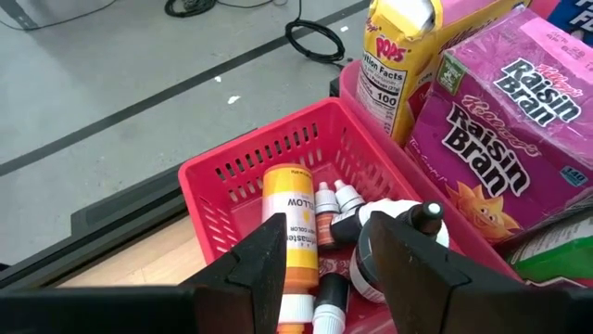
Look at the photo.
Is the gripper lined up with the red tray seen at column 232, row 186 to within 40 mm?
no
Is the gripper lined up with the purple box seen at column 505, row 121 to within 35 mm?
no
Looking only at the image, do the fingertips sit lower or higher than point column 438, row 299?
higher
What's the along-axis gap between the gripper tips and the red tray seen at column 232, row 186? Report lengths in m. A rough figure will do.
0.09 m
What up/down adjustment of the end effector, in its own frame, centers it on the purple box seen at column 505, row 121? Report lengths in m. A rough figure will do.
0.04 m up
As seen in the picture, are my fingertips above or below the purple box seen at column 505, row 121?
below
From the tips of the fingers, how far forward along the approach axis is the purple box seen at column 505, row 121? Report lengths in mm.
11 mm
